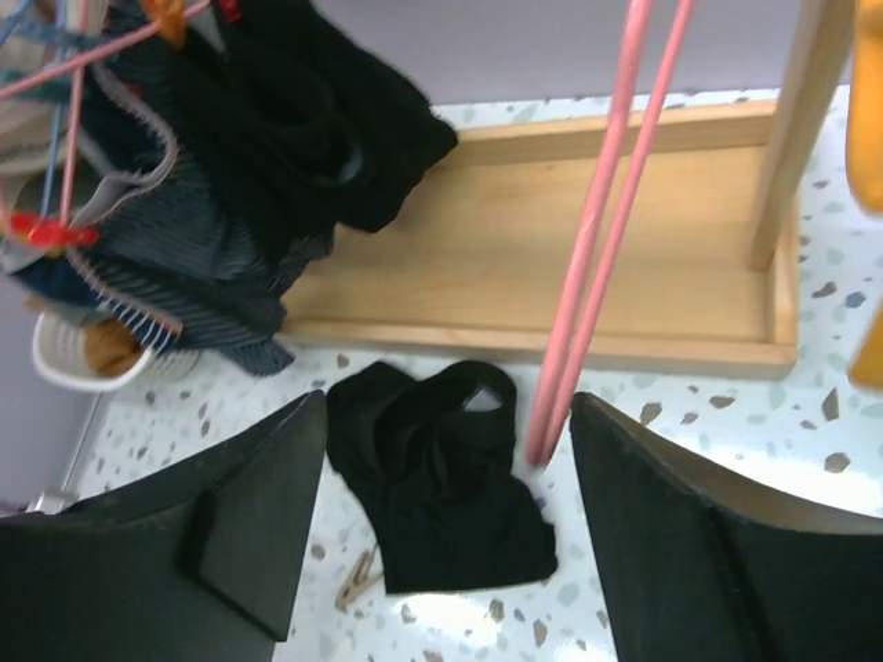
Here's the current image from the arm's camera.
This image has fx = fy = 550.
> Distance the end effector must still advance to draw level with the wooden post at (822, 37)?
Still 16.4 centimetres.
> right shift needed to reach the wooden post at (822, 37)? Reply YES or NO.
YES
